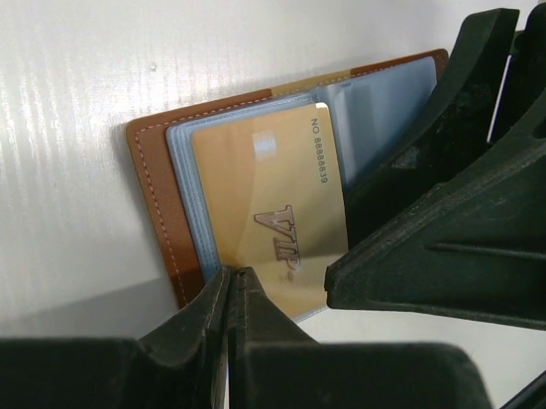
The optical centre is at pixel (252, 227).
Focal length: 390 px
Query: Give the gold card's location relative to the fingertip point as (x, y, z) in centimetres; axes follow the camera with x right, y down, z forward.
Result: [1.2, -4.1, -0.4]
